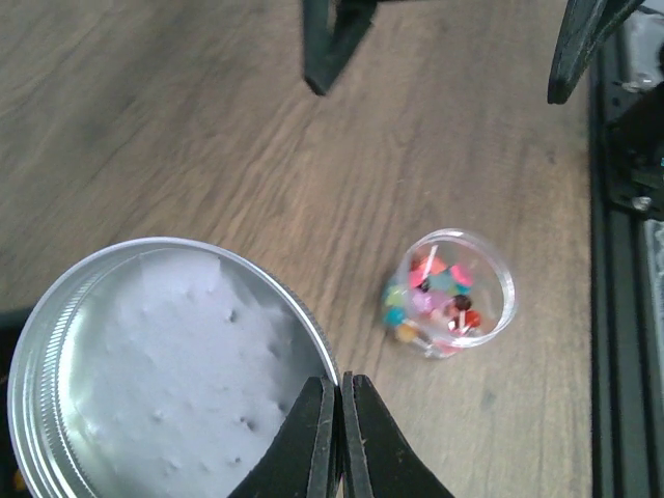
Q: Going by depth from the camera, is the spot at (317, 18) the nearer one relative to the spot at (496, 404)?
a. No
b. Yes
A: b.
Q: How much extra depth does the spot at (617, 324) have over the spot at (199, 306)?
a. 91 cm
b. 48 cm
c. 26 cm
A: c.
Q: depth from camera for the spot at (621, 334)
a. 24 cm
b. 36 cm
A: b.
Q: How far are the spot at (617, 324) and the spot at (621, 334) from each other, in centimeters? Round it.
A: 1 cm
